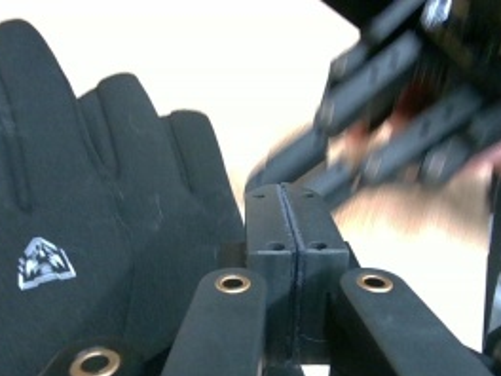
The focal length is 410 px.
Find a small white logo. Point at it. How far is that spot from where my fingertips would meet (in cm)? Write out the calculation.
Where the fingertips would meet: pixel (289, 235), depth ≈ 11.2 cm
Small white logo: pixel (44, 264), depth ≈ 15.2 cm
Forward = object depth − fingertip depth = 15.2 − 11.2 = 4.0 cm
Right of the fingertips ≈ -8.7 cm
Down from the fingertips ≈ 1.2 cm
Distance = √(forward² + right² + down²) = √(4.0² + (-8.7)² + 1.2²) = 9.7 cm
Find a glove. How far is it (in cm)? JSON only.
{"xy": [76, 217], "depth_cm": 16.7}
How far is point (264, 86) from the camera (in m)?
0.26
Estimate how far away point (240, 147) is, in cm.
22.4
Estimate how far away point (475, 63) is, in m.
0.16
